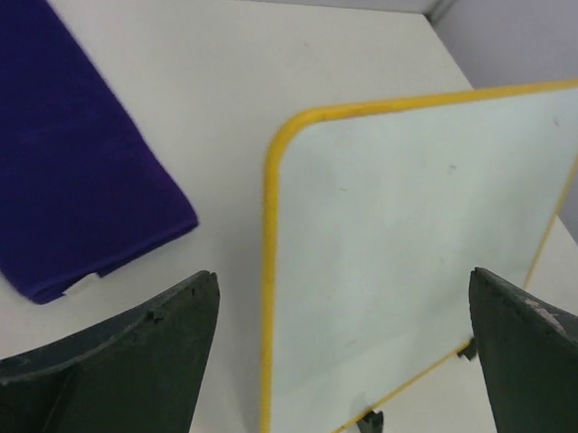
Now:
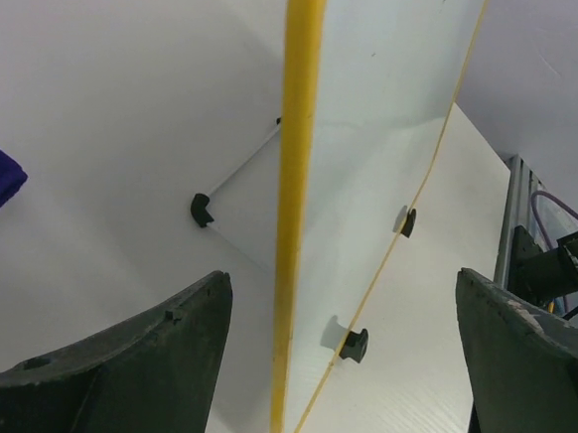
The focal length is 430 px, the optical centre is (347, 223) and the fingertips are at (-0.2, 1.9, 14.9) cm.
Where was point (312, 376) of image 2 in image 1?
[314, 420]
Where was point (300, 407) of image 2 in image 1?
out of view
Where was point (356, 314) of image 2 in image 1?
[383, 398]
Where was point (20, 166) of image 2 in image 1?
[196, 216]
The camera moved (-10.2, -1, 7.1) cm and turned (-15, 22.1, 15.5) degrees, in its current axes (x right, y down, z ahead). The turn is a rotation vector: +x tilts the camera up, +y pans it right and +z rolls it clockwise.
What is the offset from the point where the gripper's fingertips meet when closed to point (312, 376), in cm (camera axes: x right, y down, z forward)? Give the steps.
Match in image 1: (314, 420)
Lens distortion: small
Corrected for the turn = (314, 420) rotated by (15, -22.1, -15.5) degrees = (187, 331)
Disparity in x = 187 − 312 = -125 px
Pixels from centre = 187 − 347 = -160 px
Depth = (focal length × move right − pixels from centre × move ahead) / disparity = (430 × (-10.2) − (-160) × 7.1) / (-125) = (-4386 − (-1136)) / (-125) = -3250 / (-125) = 26.0 cm
Right of the camera = (x − centre x) × depth / focal length = (312 − 347) × 26.0 / 430 = -2.1 cm
Down from the camera = (y − centre y) × depth / focal length = (376 − 223) × 26.0 / 430 = 9.3 cm
Offset = (right, down, depth) − fingertips = (-2.1, 9.3, 26.0) − (-0.2, 1.9, 14.9) = (-1.9, 7.4, 11.1) cm
Would closing now pinch that exact spot? no
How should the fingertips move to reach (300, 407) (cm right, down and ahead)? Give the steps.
Match in image 1: out of view, so can't triangulate
Estimated depth ≈ 25.3 cm
Right of the camera = (x − centre x) × depth / focal length = (300 − 347) × 25.3 / 430 = -2.8 cm
Down from the camera = (y − centre y) × depth / focal length = (407 − 223) × 25.3 / 430 = 10.8 cm
Offset = (right, down, depth) − fingertips = (-2.8, 10.8, 25.3) − (-0.2, 1.9, 14.9) = (-2.6, 8.9, 10.4) cm
Would closing now pinch that exact spot? no
